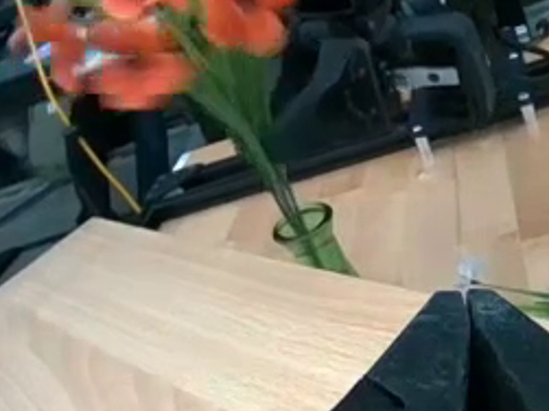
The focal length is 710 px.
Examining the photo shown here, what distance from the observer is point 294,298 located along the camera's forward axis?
30.9 cm

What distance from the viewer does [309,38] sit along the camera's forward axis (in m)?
0.416

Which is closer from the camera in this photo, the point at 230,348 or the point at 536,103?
the point at 230,348

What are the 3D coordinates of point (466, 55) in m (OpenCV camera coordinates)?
(0.104, -0.081, 0.371)

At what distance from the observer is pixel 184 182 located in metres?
0.856

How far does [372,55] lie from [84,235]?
0.709ft

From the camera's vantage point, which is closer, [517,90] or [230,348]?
[230,348]

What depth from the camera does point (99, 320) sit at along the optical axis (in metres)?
0.370

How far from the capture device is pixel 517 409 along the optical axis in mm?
73

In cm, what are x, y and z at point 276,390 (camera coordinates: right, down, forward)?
(0.2, 6.9, 26.5)

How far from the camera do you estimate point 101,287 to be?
15.73 inches

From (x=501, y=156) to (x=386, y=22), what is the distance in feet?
0.899

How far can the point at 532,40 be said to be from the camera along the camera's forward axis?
2.505ft

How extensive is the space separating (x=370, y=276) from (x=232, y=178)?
0.288m

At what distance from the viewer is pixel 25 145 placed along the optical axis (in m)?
3.657

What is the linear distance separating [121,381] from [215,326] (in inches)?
1.79

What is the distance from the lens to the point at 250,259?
355 millimetres

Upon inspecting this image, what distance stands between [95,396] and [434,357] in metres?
0.261

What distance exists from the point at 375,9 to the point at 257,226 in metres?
0.347

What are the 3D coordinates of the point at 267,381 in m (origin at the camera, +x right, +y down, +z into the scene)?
(-0.002, 0.067, 0.271)
